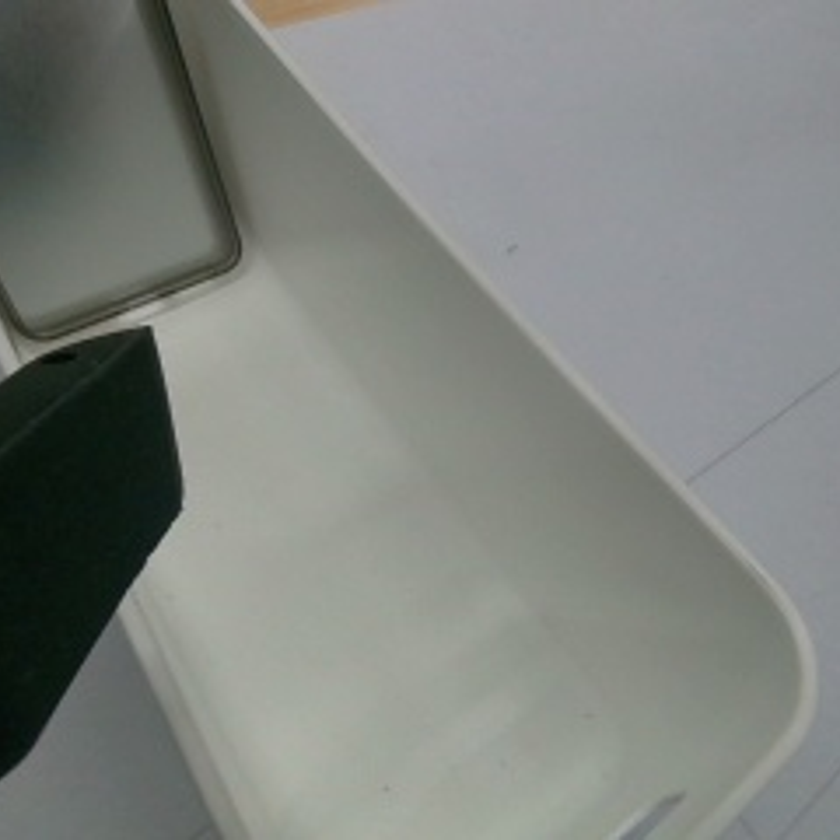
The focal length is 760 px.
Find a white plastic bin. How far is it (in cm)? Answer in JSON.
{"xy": [470, 645], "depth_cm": 21.6}
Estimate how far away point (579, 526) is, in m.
0.181
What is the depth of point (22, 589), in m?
0.063
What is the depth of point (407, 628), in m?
0.216
